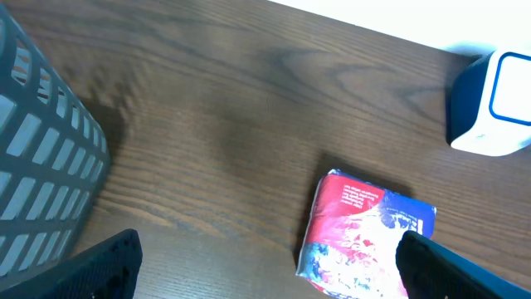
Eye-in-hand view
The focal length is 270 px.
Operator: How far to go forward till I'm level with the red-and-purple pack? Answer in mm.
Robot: about 151mm
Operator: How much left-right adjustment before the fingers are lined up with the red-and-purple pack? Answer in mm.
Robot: right 98mm
